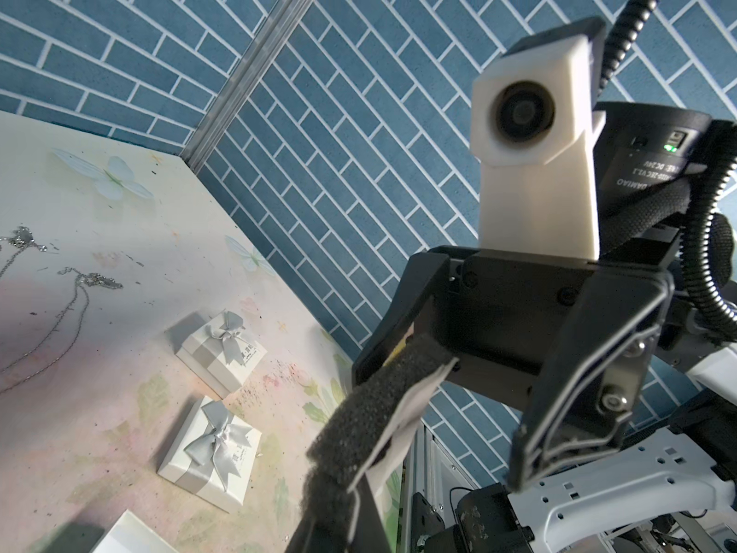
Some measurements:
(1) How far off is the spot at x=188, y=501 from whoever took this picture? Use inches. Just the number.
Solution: 9
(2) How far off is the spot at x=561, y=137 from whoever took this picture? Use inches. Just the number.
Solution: 4
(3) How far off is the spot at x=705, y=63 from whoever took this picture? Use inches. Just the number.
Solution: 20
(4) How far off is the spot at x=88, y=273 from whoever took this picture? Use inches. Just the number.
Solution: 12
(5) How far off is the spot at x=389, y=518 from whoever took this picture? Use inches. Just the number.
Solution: 16
